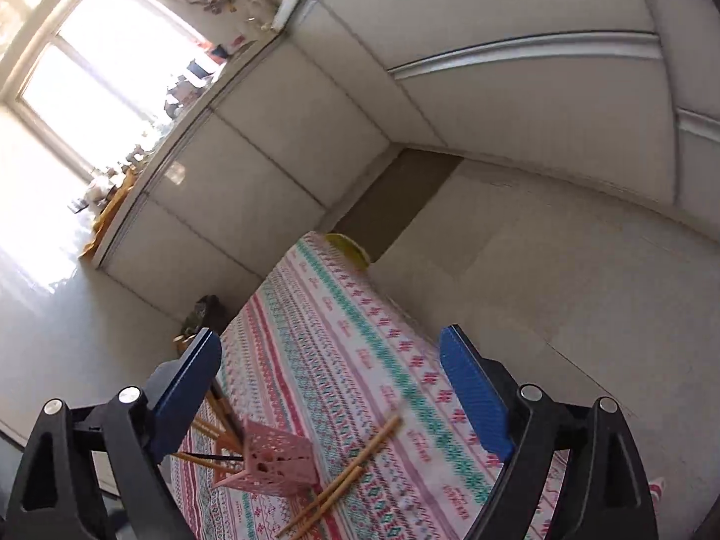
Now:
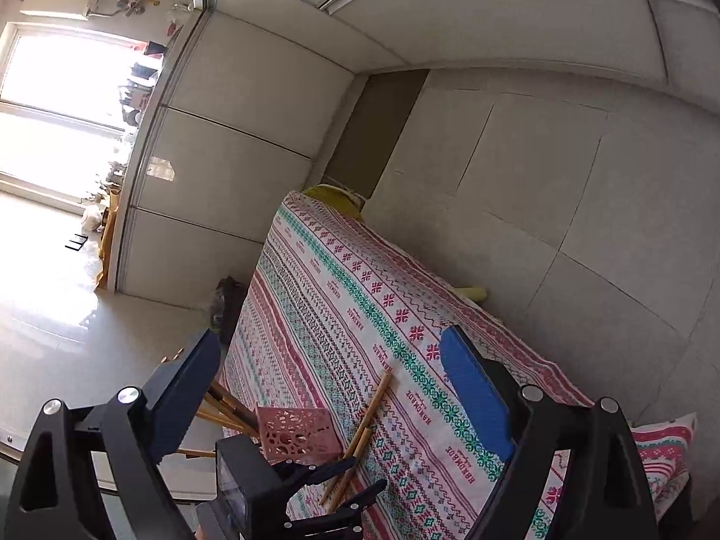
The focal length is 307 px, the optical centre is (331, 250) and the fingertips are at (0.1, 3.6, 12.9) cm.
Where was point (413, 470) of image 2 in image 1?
[402, 506]
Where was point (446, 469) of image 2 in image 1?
[439, 506]
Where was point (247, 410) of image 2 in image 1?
[237, 418]
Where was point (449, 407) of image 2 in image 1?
[452, 447]
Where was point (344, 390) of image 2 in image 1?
[335, 424]
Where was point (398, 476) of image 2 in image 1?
[382, 512]
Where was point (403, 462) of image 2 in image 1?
[391, 499]
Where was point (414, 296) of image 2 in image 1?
[429, 348]
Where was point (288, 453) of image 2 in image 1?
[268, 473]
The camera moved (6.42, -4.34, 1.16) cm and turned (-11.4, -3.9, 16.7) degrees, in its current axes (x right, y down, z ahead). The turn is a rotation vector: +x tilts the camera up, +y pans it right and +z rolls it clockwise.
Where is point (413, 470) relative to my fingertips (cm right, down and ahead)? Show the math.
In image 1: (402, 506)
Lens distortion: too large to triangulate
Estimated depth: about 22.9 cm
Right of the camera: about 7.8 cm
Down from the camera: about 20.9 cm
From the fingertips = (right, down, depth) - fingertips = (7.8, 20.9, 22.9) - (0.1, 3.6, 12.9) = (7.7, 17.3, 10.0) cm
Between the fingers? no
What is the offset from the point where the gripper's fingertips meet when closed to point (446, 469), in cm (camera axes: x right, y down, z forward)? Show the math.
In image 1: (439, 506)
Lens distortion: too large to triangulate
Estimated depth: about 20.4 cm
Right of the camera: about 10.1 cm
Down from the camera: about 19.3 cm
From the fingertips = (right, down, depth) - fingertips = (10.1, 19.3, 20.4) - (0.1, 3.6, 12.9) = (10.0, 15.7, 7.5) cm
Between the fingers? no
